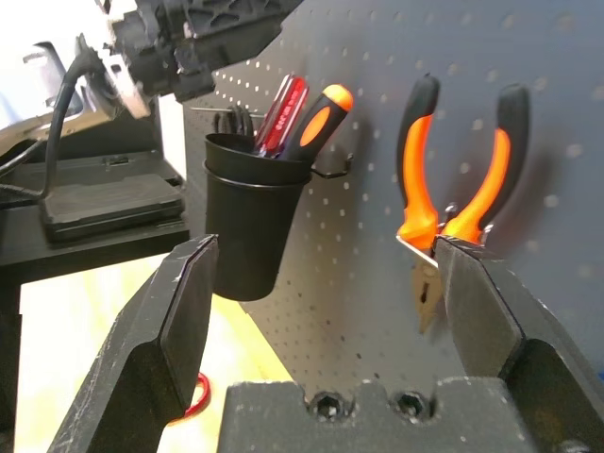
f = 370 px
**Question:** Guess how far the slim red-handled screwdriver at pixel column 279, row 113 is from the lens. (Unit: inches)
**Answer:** Roughly 11.4 in

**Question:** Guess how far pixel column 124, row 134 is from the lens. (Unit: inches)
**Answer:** Roughly 54.9 in

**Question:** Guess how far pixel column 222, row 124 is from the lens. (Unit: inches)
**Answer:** Roughly 15.7 in

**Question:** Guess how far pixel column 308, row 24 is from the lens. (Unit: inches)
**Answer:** Roughly 12.4 in

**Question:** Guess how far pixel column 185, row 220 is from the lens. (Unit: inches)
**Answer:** Roughly 41.0 in

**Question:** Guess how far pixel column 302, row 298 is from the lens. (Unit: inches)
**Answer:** Roughly 16.1 in

